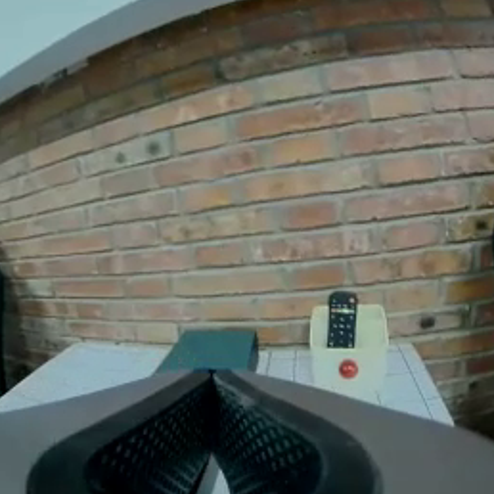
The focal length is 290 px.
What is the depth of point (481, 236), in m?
0.413
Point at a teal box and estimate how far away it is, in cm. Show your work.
Pixel: (213, 351)
Endpoints: (168, 351), (257, 348)
Span in pixels = √((257 - 168)² + (351 - 348)²) = 89 px
Actual span ≈ 15.9 cm
Depth = focal length × actual span / span in pixels = 290 × 15.9 / 89 = 51.8 cm
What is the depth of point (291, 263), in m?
0.526
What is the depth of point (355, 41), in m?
0.420
